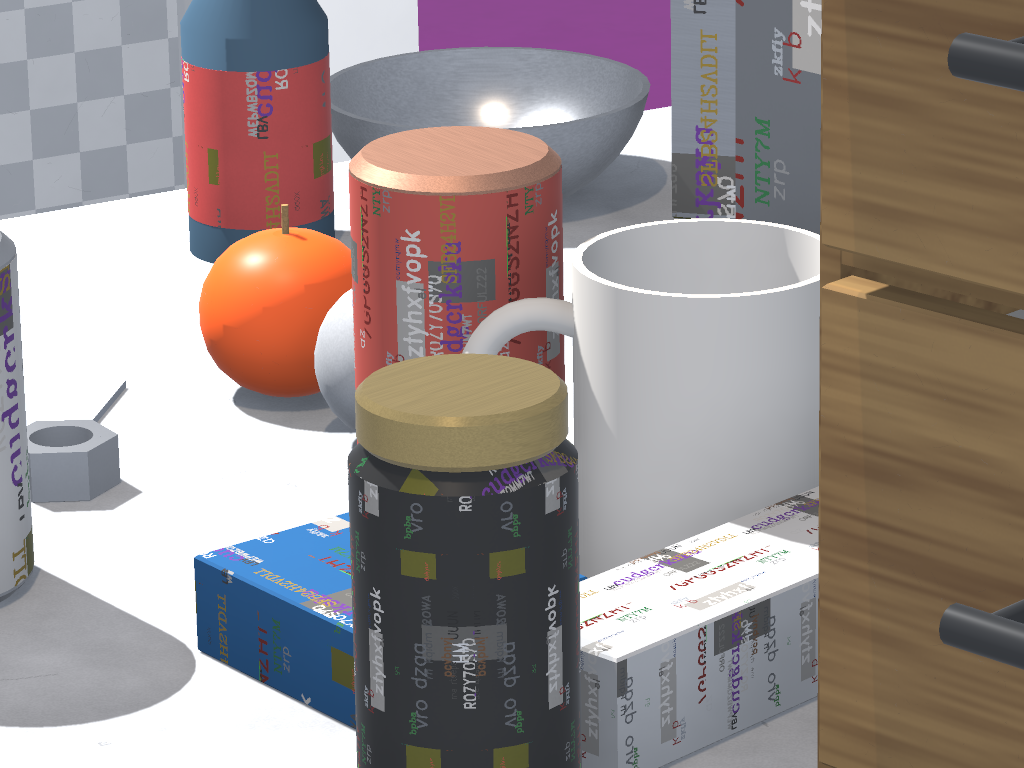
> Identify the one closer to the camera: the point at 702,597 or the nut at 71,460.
The point at 702,597.
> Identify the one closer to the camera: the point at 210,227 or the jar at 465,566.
The jar at 465,566.
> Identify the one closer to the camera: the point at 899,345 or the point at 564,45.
The point at 899,345.
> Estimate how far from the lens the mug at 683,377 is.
Roughly 1.26 m.
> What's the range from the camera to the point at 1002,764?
Roughly 1.11 m.
